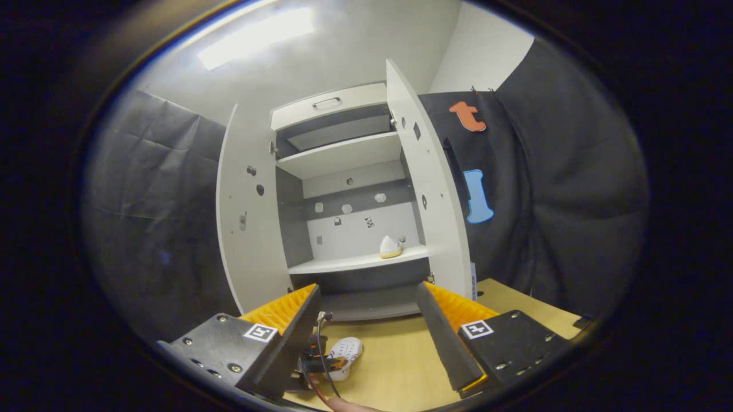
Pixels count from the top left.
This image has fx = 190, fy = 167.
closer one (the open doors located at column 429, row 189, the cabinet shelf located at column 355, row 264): open doors
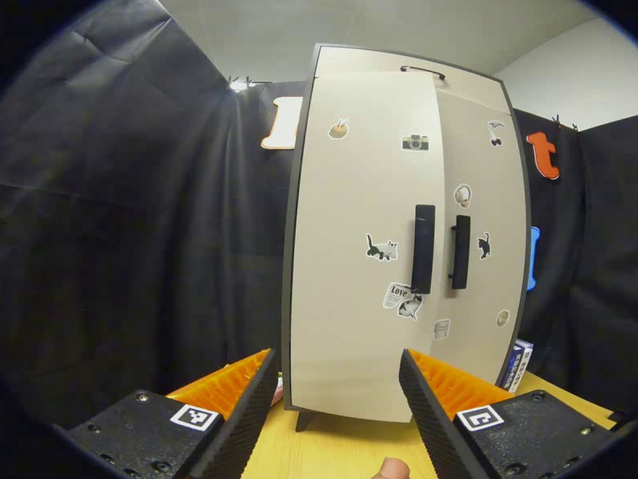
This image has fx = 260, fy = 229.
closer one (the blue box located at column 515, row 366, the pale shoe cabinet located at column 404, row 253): pale shoe cabinet
